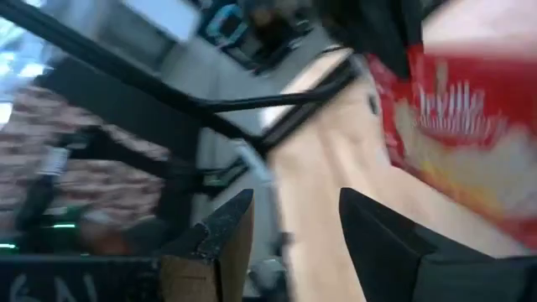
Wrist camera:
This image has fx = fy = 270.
Is the held bag located at column 457, row 126 inside 8 centimeters of the manipulator's finger tips?
(A) No
(B) Yes
Answer: (A) No
